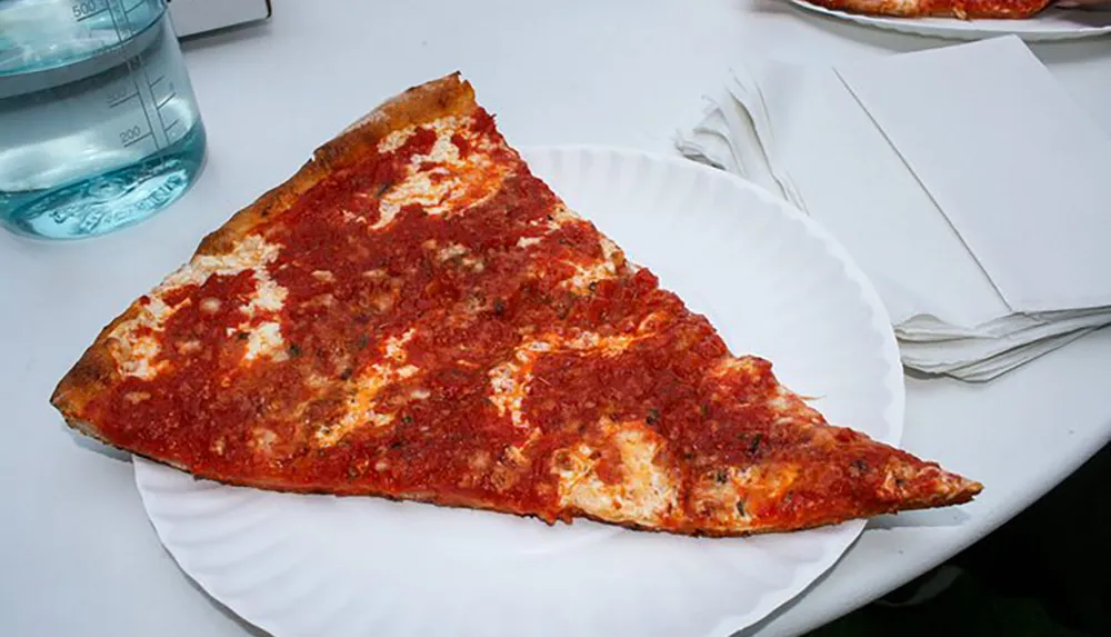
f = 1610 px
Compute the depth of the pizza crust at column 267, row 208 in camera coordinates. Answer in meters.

0.504 m

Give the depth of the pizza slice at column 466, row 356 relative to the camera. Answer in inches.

18.1 in

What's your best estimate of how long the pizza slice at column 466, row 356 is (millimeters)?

239 mm

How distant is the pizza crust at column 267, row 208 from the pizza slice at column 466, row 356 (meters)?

0.091 m

